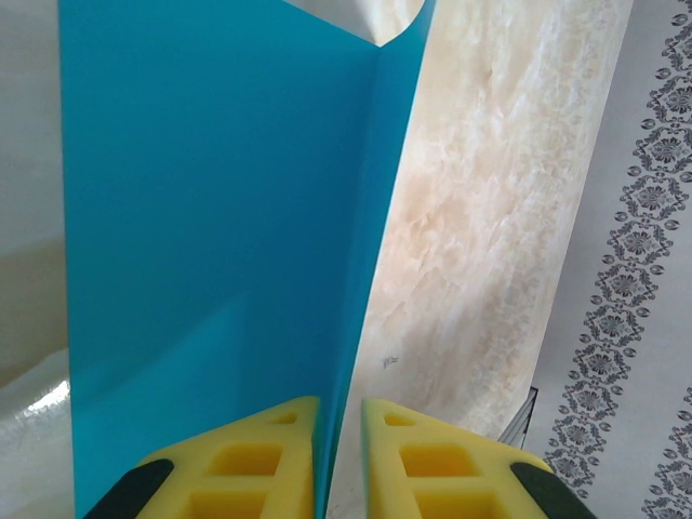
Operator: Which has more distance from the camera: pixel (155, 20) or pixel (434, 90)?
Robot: pixel (434, 90)
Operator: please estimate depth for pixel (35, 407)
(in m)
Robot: 0.086
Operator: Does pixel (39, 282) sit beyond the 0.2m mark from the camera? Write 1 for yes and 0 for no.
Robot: 0
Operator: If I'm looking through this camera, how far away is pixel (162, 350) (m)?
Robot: 0.105
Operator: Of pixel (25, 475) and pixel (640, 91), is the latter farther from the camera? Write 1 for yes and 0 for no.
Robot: 1
